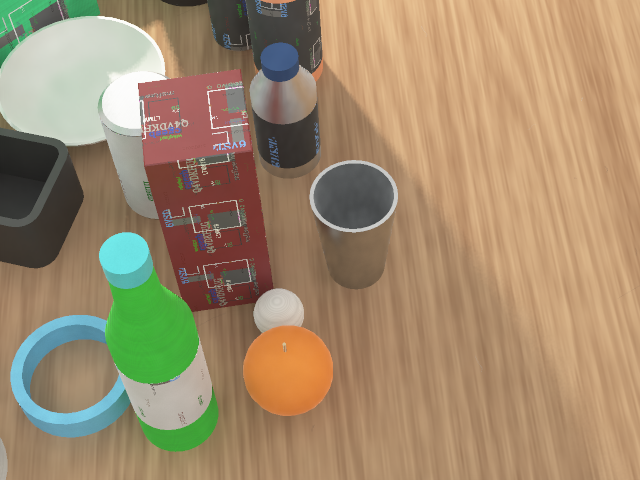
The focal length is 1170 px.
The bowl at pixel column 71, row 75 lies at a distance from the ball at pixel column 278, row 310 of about 13.5 inches.
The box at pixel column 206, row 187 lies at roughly 32.0 inches from the camera.
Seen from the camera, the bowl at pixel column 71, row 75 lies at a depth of 42.9 inches.
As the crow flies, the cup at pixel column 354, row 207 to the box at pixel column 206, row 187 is 6.6 inches.
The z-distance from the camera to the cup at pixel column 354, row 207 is 37.0 inches.
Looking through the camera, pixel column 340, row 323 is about 36.9 inches away.
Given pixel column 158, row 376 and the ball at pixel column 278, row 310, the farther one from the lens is the ball at pixel column 278, row 310.
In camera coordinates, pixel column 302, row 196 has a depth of 39.6 inches.
